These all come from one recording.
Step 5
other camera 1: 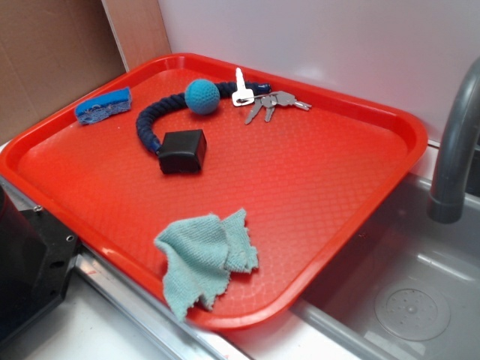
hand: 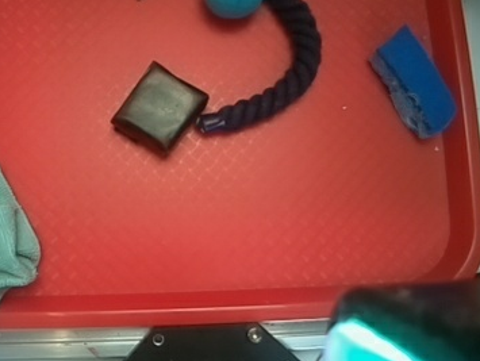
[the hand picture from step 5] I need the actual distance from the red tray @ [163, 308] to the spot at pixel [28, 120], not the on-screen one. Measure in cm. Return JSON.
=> {"estimate_cm": 15.4}
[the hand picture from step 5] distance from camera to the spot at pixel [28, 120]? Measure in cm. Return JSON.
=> {"estimate_cm": 28.6}
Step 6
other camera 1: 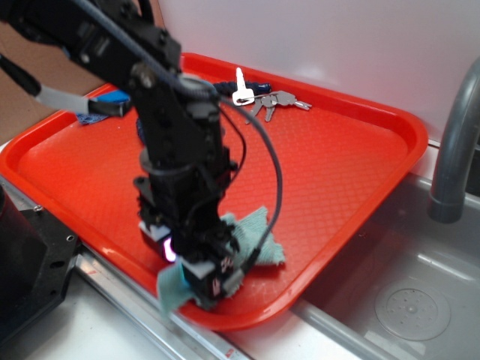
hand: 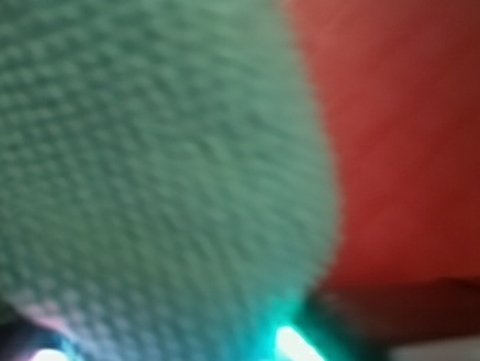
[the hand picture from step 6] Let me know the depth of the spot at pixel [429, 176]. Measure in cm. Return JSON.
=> {"estimate_cm": 8.4}
